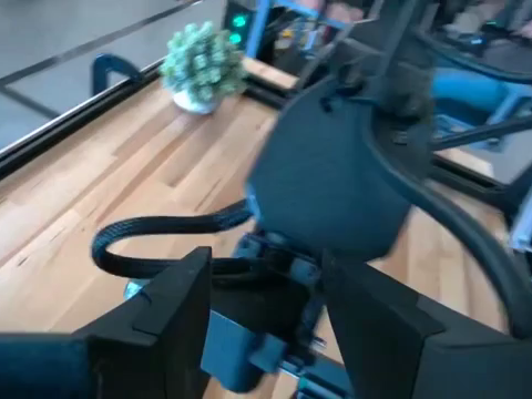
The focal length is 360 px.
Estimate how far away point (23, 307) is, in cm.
36.0
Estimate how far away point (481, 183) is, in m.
0.73
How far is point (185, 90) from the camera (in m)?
0.60
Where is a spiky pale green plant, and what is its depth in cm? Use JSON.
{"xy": [202, 70], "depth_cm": 58.2}
